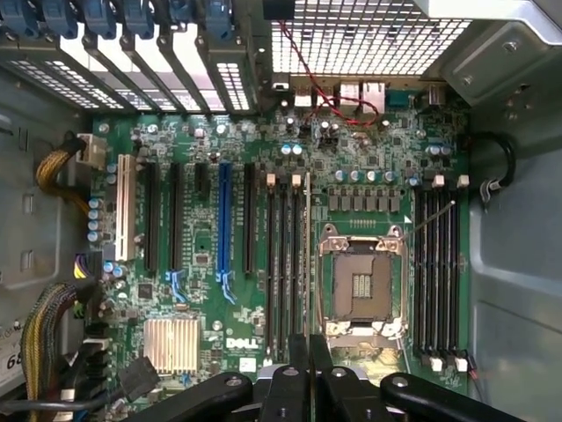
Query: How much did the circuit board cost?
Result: Can't tell from the photo.
Query: Depth estimate for the spot at <120, 307>, please. Answer in m.
Result: 0.289
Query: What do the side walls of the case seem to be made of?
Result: Grey metal
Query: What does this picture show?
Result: It shows the inside of an open computer case with a green circuit board, slots, an empty processor socket and cables, with black gripper fingers at the bottom edge.
Query: Tell me the distance from the viewpoint to the green motherboard @ <262, 321>. Answer in m.
Result: 0.290
